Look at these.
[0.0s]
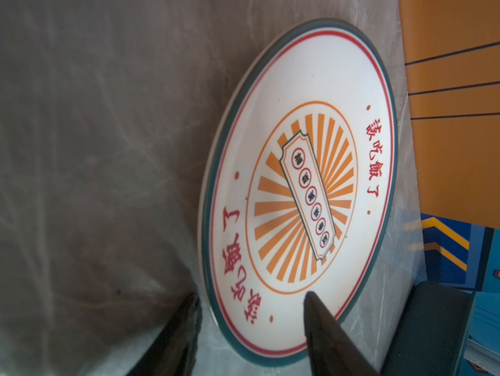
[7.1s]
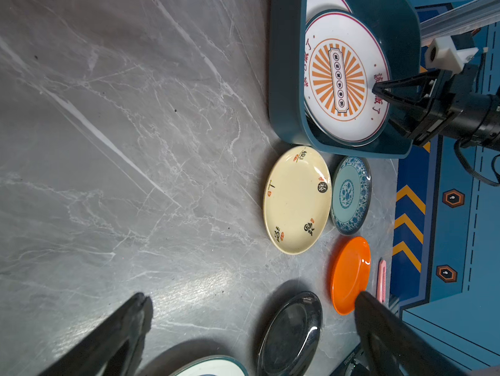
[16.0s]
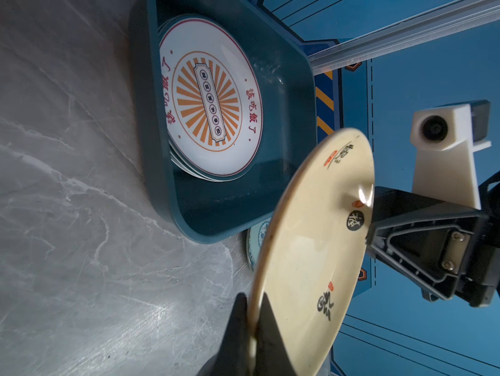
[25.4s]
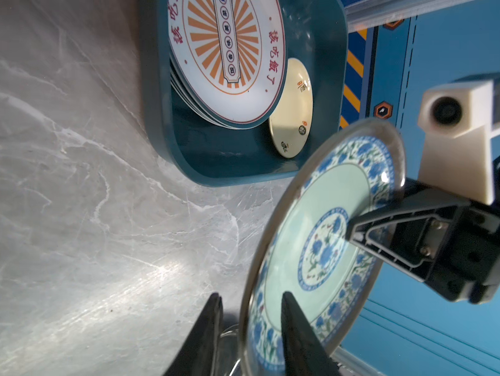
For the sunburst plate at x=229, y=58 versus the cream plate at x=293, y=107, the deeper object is the cream plate.
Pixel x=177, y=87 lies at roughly 0.20 metres from the camera.
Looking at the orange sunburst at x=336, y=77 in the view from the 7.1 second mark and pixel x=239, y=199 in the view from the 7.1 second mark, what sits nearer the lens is pixel x=239, y=199 in the view from the 7.1 second mark.
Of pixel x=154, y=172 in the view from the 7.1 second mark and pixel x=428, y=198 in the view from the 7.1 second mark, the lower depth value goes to pixel x=154, y=172 in the view from the 7.1 second mark.
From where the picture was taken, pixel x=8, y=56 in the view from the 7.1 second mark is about 0.14 metres away.
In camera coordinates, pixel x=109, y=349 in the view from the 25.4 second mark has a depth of 0.21 metres.
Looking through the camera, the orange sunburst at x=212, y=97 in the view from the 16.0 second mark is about 0.27 metres away.
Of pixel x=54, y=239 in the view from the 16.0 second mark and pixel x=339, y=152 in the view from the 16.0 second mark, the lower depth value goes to pixel x=339, y=152 in the view from the 16.0 second mark.
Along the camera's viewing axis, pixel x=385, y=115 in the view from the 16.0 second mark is 0.56 metres out.
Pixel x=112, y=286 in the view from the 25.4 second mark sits 0.21 metres from the camera.
